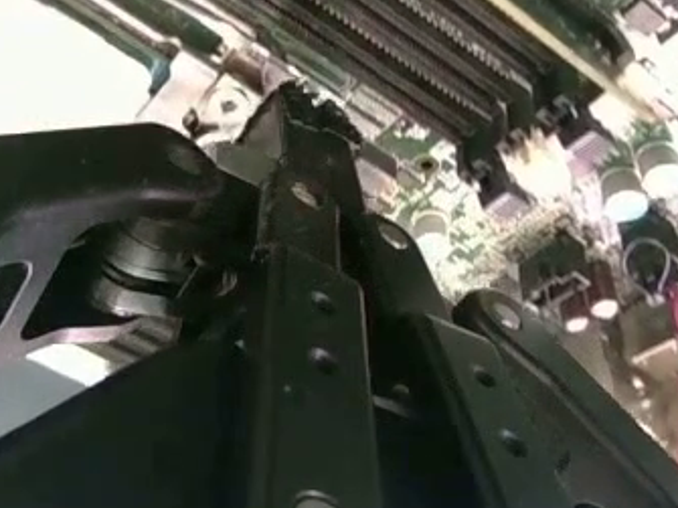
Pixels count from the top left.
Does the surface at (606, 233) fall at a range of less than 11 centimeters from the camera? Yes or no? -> no
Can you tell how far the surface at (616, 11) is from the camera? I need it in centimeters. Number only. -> 14.7
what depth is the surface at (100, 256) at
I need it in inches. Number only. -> 4.1
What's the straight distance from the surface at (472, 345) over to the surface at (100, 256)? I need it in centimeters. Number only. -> 4.9
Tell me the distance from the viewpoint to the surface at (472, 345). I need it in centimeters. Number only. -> 10.0
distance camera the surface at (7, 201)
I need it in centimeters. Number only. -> 8.2
